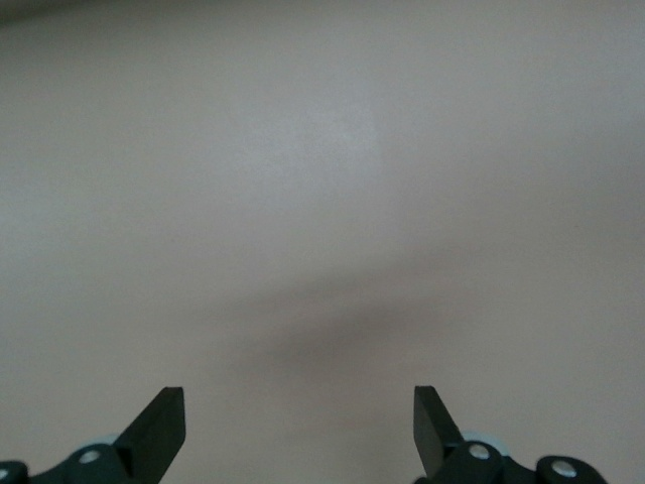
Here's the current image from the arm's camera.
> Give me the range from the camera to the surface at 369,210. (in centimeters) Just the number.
55.5
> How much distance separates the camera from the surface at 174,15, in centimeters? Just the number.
52.2
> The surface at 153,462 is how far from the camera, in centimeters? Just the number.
12.4
